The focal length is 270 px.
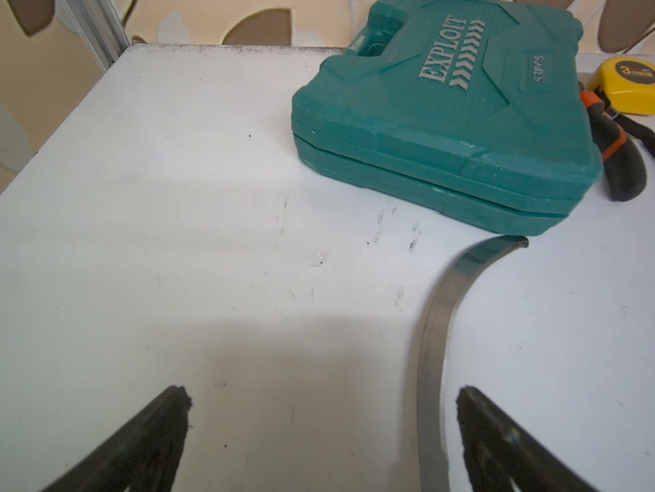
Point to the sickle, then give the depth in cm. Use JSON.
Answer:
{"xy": [432, 323], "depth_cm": 16.1}

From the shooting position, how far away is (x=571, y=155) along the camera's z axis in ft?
0.51

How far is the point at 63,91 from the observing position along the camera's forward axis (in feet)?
1.04

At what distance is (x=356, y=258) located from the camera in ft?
0.60

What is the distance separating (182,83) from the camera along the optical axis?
297 mm

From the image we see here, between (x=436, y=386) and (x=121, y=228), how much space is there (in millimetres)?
226

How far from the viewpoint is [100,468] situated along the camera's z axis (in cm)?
6.1

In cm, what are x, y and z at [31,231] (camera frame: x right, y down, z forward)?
(-21.3, -1.0, 19.3)

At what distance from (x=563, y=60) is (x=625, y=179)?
95 millimetres

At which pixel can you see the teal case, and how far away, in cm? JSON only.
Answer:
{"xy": [441, 110], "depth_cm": 17.7}

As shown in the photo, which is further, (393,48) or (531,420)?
(393,48)

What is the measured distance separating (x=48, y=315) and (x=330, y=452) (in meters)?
0.18

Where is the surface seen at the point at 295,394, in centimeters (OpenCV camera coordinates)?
(-1.6, 7.1, 14.1)

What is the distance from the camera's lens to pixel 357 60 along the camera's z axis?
0.21 m

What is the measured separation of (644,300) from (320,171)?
0.728 ft

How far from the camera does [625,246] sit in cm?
19.1

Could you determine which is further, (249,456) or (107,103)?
(107,103)

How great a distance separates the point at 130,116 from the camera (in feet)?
0.87

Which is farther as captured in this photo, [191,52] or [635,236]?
[191,52]
